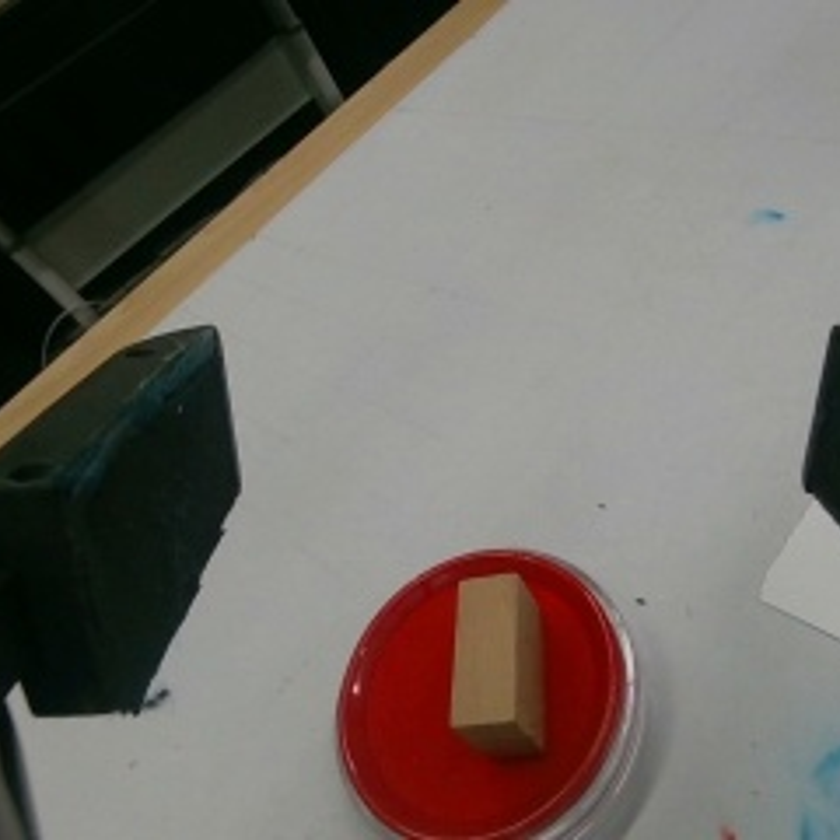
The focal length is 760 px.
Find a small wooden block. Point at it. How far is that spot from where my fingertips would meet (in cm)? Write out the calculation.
Where the fingertips would meet: at (516, 387), depth: about 10.8 cm
Small wooden block: at (495, 642), depth: about 16.9 cm
Forward = object depth - fingertip depth = 16.9 - 10.8 = 6.1 cm
Right of the fingertips: about -0.2 cm
Down from the fingertips: about 5.4 cm
Total distance = sqrt(forward^2 + right^2 + down^2) = sqrt(6.1^2 + (-0.2)^2 + 5.4^2) = 8.1 cm
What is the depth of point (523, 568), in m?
0.207
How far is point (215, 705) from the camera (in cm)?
23.4
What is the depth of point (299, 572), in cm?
25.6
